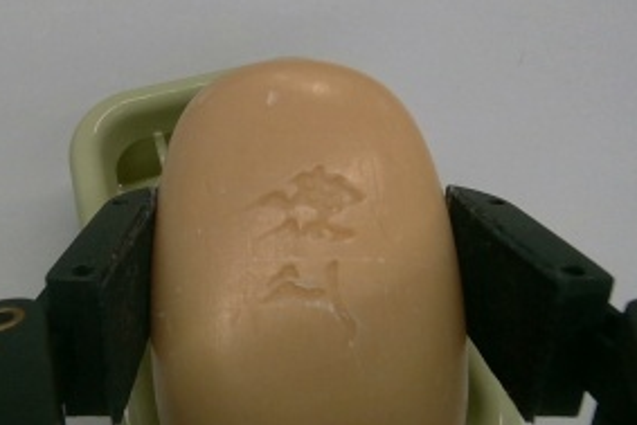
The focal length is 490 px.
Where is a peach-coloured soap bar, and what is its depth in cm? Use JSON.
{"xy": [307, 331], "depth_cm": 7.2}
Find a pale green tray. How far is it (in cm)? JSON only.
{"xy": [122, 136], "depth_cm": 14.0}
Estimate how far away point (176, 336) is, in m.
0.076
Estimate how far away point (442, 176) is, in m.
0.170
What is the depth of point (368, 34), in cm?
19.9
